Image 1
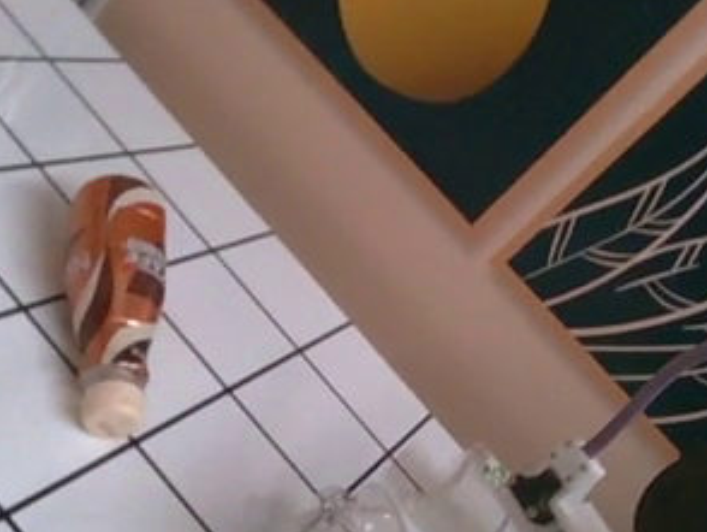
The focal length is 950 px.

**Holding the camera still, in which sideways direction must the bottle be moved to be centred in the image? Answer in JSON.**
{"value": "right"}

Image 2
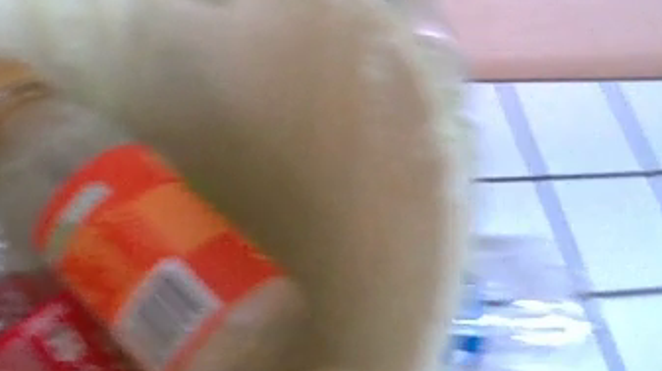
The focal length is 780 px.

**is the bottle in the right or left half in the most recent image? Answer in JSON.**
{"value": "left"}

